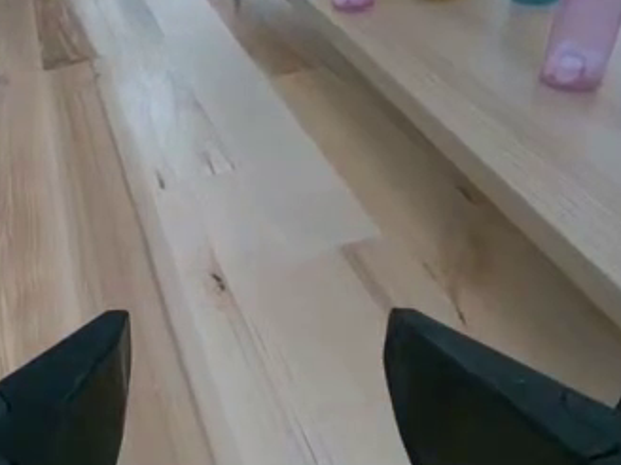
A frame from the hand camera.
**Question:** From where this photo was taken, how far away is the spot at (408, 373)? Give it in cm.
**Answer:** The spot at (408, 373) sits about 9.9cm away.

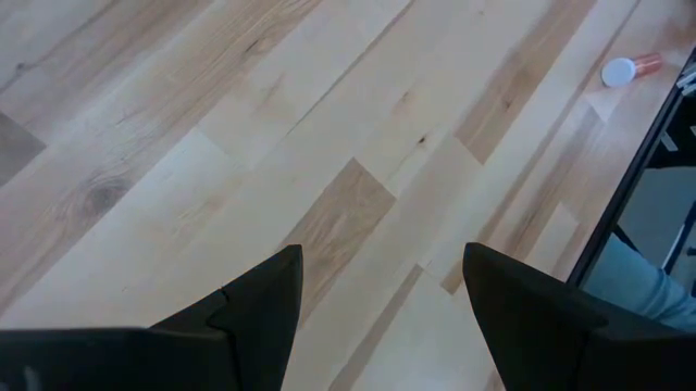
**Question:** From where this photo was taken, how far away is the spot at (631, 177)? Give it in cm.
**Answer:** The spot at (631, 177) sits about 36.4cm away.

